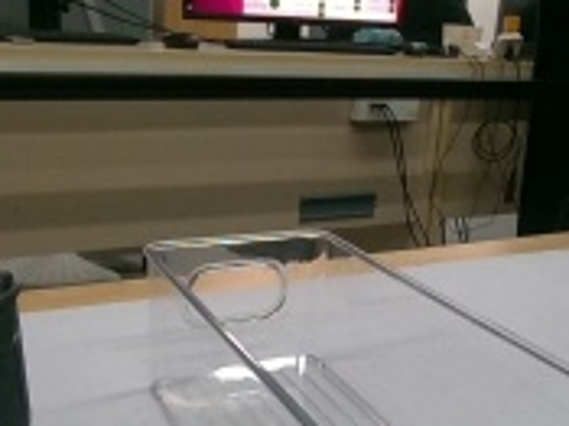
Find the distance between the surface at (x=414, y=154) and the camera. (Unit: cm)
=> 181.1 cm
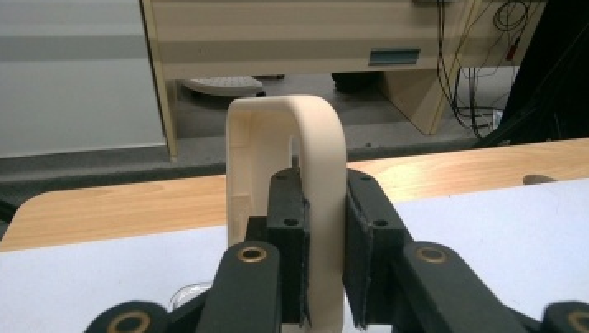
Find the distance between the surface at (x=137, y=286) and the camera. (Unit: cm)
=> 24.8 cm
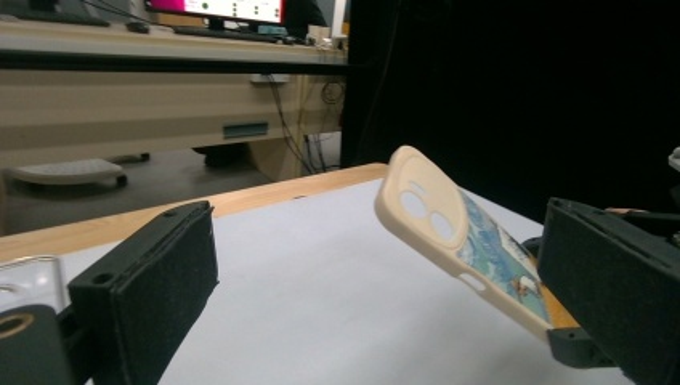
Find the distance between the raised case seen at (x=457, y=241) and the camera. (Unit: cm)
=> 20.1 cm
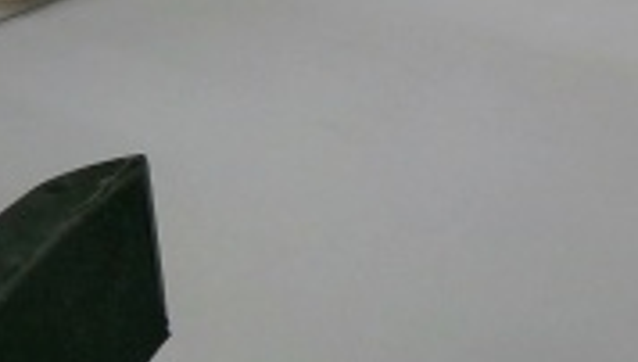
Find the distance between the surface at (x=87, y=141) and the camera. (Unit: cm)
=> 30.7 cm
